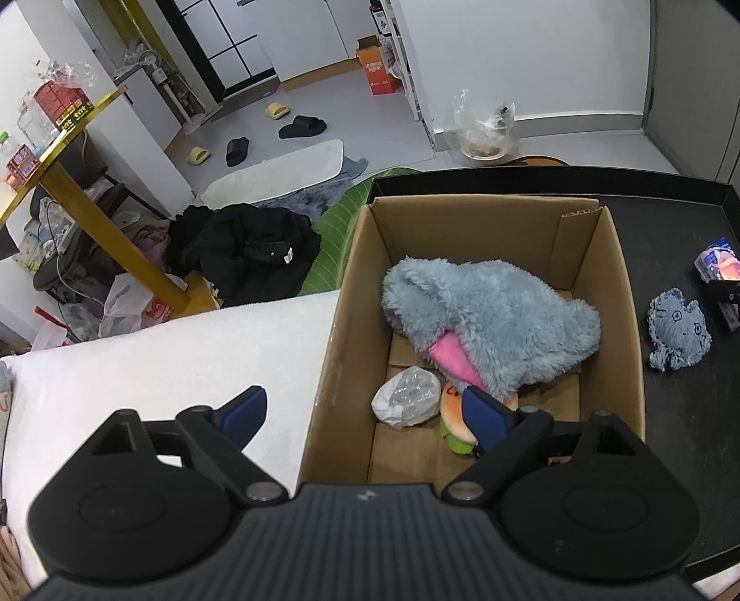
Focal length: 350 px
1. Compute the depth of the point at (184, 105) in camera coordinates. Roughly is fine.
It's roughly 207 centimeters from the lens.
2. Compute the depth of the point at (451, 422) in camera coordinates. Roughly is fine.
It's roughly 18 centimeters from the lens.
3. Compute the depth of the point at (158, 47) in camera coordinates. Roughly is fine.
It's roughly 167 centimeters from the lens.
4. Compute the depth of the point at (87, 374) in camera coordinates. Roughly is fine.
It's roughly 36 centimeters from the lens.
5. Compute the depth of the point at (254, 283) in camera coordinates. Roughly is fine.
It's roughly 87 centimeters from the lens.
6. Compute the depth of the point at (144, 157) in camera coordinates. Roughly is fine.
It's roughly 109 centimeters from the lens.
